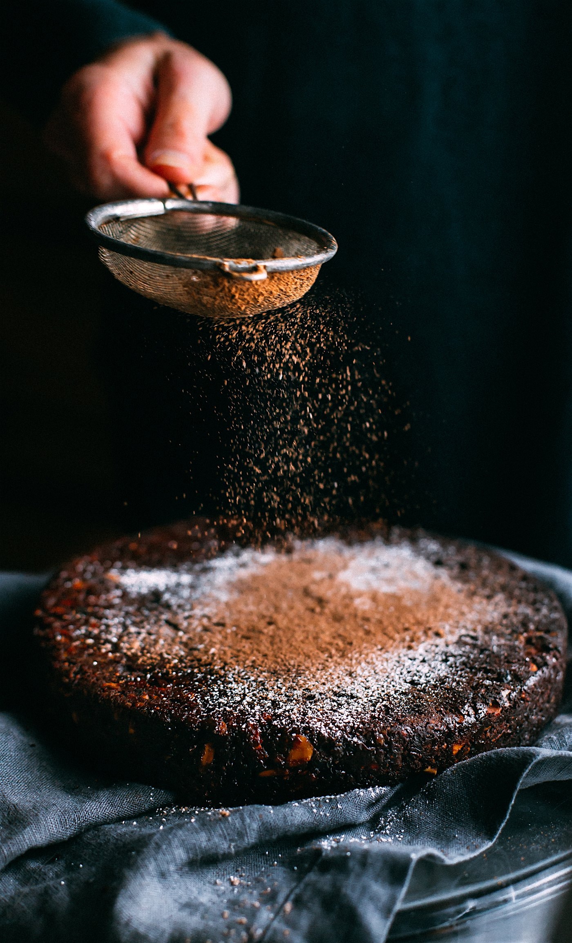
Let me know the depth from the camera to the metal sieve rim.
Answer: It's roughly 0.41 m from the lens.
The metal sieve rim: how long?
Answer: It measures roughly 0.08 m.
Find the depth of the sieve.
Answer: It's 0.43 m away.
